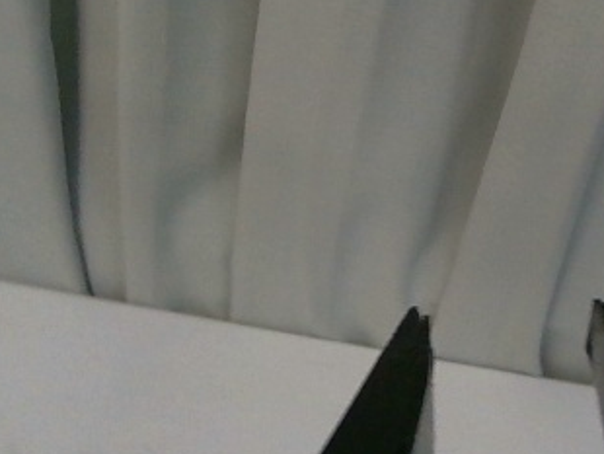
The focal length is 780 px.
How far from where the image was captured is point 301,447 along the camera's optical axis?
7.5 cm

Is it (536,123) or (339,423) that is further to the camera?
(536,123)

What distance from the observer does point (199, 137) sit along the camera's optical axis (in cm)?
47.0

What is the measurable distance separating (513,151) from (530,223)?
0.049 m

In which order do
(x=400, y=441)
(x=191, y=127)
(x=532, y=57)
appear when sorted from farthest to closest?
(x=191, y=127)
(x=532, y=57)
(x=400, y=441)

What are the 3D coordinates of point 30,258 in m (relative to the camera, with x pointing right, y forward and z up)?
(-0.183, 0.565, -0.019)

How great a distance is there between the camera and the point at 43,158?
1.609 ft

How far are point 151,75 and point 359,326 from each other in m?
0.217

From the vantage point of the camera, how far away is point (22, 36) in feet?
1.415

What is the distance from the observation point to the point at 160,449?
493 mm

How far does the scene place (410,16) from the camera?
1.220 feet

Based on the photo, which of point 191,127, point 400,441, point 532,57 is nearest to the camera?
point 400,441

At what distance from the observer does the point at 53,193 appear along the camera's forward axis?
512 mm

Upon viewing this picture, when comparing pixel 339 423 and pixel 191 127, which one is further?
pixel 191 127

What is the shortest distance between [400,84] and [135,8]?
0.471 feet

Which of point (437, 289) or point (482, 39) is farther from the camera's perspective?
point (437, 289)

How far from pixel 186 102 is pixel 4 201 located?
0.157m

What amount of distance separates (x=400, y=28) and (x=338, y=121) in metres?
0.065

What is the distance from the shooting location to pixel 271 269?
0.515 metres

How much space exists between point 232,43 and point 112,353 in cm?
23.4

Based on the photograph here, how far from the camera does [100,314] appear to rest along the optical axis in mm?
577

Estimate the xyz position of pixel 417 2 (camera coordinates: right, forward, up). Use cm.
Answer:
(5.6, 36.7, 10.9)

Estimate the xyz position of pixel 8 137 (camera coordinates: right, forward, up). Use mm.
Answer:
(-172, 485, 55)
